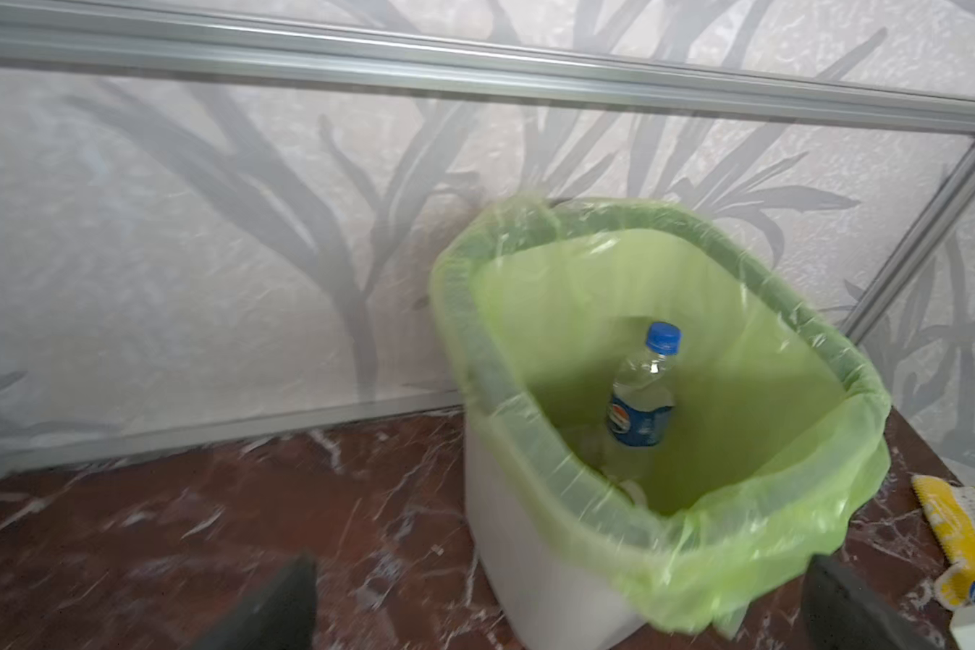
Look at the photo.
[request] Project the fingertip-to-blue-capped plastic bottle near (645, 398) vector onto the approach axis: how long is it (centimetres)?
[reply] 28.8
[request] Find the left/right offset of the blue-capped plastic bottle near (645, 398) relative to the tips of the gripper. Use centimetres. Count right as positive.
[reply] +8.1
